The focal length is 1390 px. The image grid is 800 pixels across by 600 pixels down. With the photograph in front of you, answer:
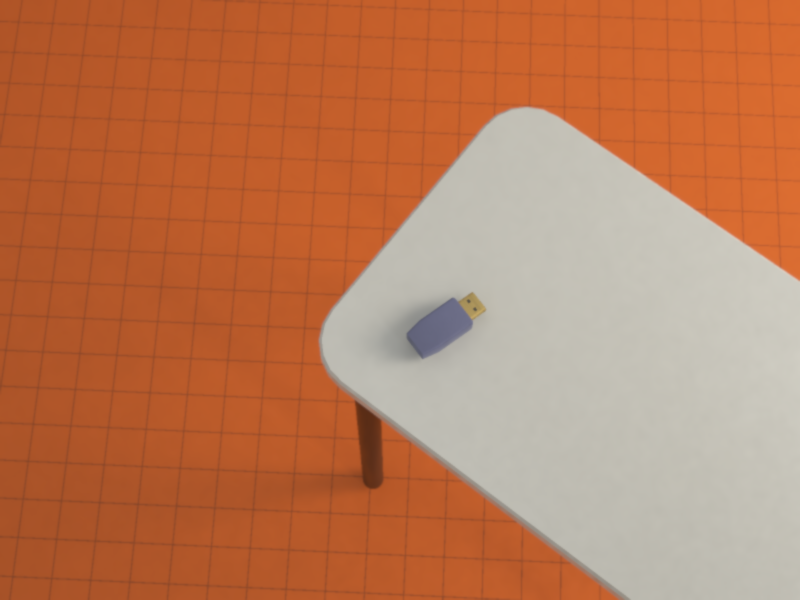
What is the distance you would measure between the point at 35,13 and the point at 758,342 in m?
0.46

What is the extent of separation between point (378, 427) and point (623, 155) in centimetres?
24.8

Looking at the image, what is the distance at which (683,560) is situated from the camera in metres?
0.46

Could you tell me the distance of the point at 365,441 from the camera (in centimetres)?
57.8

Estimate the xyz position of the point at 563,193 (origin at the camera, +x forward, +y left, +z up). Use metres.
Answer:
(0.497, -0.059, 0.038)

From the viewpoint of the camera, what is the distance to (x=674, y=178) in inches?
28.62

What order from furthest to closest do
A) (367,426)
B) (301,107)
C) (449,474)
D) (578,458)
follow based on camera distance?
(301,107) → (449,474) → (367,426) → (578,458)

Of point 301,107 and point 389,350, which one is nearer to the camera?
point 389,350

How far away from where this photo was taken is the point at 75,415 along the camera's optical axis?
684mm

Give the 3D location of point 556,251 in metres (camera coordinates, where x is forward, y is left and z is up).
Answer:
(0.490, -0.055, 0.017)

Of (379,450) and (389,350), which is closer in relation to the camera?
(389,350)

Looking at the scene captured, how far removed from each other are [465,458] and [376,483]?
202 mm

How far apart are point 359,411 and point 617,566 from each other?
0.13m

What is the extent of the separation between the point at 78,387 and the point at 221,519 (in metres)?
0.10

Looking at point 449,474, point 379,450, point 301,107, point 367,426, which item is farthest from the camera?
point 301,107

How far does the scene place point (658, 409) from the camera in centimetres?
47.1

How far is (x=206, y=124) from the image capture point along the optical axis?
0.74m

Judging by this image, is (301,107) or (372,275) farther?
(301,107)

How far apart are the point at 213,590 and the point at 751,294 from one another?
0.31 m

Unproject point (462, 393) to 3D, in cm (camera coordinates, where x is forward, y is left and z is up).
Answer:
(47.3, -2.1, -3.2)

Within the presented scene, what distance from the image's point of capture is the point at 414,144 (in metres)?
0.73

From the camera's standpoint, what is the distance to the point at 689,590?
0.45 meters

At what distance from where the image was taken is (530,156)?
501 millimetres
